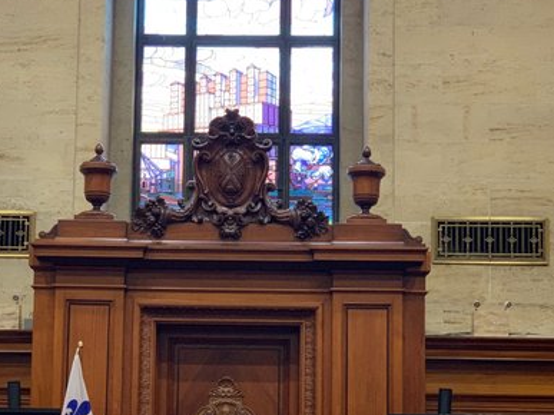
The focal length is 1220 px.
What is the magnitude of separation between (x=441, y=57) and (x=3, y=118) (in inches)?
138

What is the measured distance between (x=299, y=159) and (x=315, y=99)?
0.54 meters

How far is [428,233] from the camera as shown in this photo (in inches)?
375

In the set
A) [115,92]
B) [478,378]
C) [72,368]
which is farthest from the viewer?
[115,92]

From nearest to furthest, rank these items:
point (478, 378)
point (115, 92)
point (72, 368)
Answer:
point (72, 368) → point (478, 378) → point (115, 92)

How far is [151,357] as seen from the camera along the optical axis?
718 centimetres

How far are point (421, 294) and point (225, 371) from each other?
126 centimetres

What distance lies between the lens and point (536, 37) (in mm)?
9803

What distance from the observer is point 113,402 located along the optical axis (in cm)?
705

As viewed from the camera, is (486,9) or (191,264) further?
(486,9)

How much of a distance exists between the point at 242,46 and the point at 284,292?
3.80 meters

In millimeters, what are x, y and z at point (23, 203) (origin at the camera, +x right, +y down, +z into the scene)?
(-1990, -29, 9513)

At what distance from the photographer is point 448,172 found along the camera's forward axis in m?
9.63

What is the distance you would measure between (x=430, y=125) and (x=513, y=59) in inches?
33.3

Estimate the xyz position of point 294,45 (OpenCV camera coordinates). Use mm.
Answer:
(147, -1398, 10558)

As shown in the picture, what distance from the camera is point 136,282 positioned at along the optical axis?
725cm

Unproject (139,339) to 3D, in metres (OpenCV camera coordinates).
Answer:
(-0.81, 0.78, 7.18)

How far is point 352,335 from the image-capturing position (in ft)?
23.4

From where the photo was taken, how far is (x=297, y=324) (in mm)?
7266

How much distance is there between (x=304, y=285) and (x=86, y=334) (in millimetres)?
1321

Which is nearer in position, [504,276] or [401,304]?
[401,304]

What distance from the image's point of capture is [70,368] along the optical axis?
7.04m

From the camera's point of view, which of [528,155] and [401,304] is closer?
[401,304]
